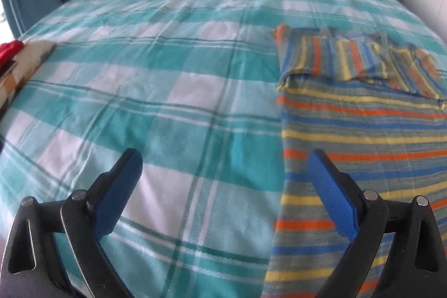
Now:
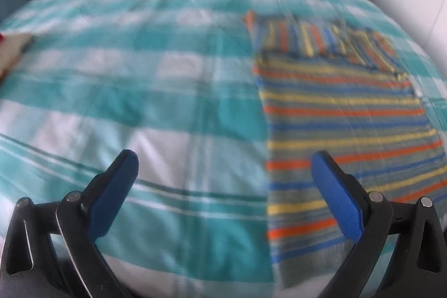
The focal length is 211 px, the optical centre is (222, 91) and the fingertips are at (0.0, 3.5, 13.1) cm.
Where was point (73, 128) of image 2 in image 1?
[75, 151]
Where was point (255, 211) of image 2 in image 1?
[253, 273]
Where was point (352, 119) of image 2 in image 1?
[387, 164]
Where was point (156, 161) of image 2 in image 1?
[151, 204]
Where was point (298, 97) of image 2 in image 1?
[327, 134]
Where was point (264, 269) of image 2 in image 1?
out of view
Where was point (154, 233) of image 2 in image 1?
[138, 277]
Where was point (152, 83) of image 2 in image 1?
[162, 109]
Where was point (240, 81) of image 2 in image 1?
[261, 112]
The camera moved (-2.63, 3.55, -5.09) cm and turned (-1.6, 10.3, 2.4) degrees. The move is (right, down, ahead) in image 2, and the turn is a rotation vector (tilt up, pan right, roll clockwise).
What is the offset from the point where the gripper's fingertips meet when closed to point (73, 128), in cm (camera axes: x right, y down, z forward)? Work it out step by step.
Same point in image 1: (75, 151)
Lens distortion: too large to triangulate
Depth ≈ 25.4 cm
Right of the camera ≈ -22.3 cm
Down from the camera ≈ 5.5 cm
Offset = (right, down, depth) − fingertips = (-22.3, 5.5, 25.4) − (0.0, 3.5, 13.1) = (-22.3, 2.0, 12.3) cm
Between the fingers? no
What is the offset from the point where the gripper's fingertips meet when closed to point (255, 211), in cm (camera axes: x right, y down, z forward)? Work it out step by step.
Same point in image 1: (253, 273)
Lens distortion: too large to triangulate
Depth ≈ 19.8 cm
Right of the camera ≈ 3.5 cm
Down from the camera ≈ 12.8 cm
Offset = (right, down, depth) − fingertips = (3.5, 12.8, 19.8) − (0.0, 3.5, 13.1) = (3.5, 9.3, 6.7) cm
Between the fingers? no
